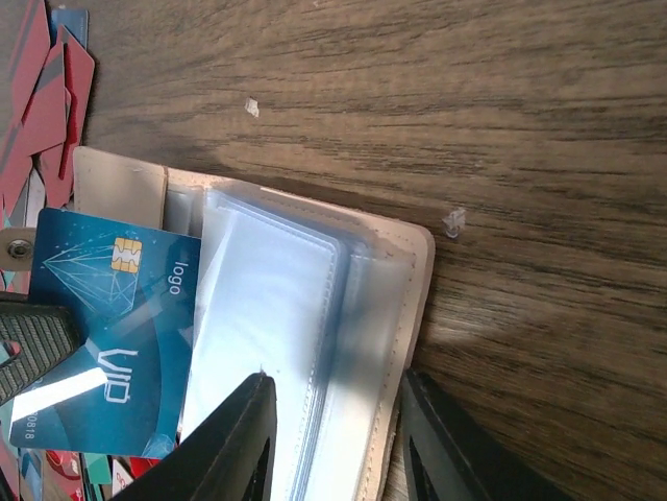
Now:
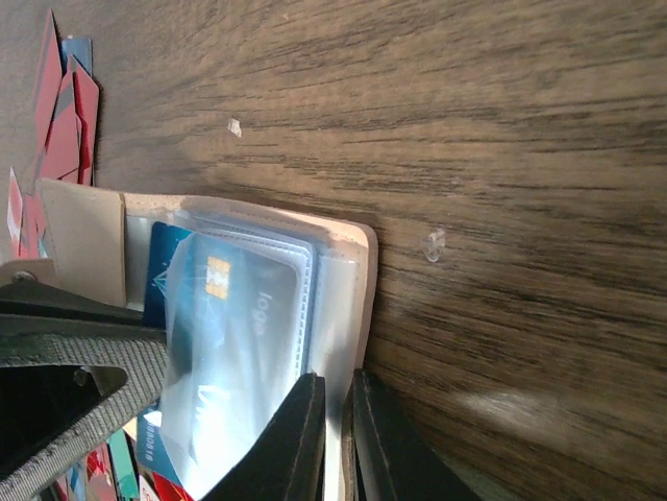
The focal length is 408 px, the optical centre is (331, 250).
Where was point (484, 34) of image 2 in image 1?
[514, 34]
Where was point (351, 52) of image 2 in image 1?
[382, 42]
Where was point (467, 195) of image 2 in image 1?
[489, 177]
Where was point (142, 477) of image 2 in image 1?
[116, 462]
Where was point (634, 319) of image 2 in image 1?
[635, 286]
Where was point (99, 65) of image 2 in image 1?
[96, 38]
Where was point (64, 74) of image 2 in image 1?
[52, 45]
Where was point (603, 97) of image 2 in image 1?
[620, 94]
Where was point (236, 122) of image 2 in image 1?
[253, 102]
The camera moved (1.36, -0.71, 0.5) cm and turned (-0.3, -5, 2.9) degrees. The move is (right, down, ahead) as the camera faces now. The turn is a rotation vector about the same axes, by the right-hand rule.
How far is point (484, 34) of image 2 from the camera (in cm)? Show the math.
Match in image 1: (514, 34)
Lens distortion: small
Corrected for the turn = (514, 34) rotated by (0.3, 5, -2.9) degrees = (547, 11)
Parallax in x = 547 − 484 = 63 px
Pixels from centre = 547 − 331 = 216 px
Depth = (focal length × move right − pixels from centre × move ahead) / parallax = (408 × 1.36 − 216 × 0.5) / 63 = (554.88 − 108) / 63 = 446.88 / 63 = 7.1 cm
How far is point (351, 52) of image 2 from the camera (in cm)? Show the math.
Match in image 1: (382, 42)
Lens distortion: small
Corrected for the turn = (382, 42) rotated by (0.3, 5, -2.9) degrees = (408, 33)
Parallax in x = 408 − 351 = 57 px
Pixels from centre = 408 − 331 = 77 px
Depth = (focal length × move right − pixels from centre × move ahead) / parallax = (408 × 1.36 − 77 × 0.5) / 57 = (554.88 − 38.5) / 57 = 516.38 / 57 = 9.1 cm
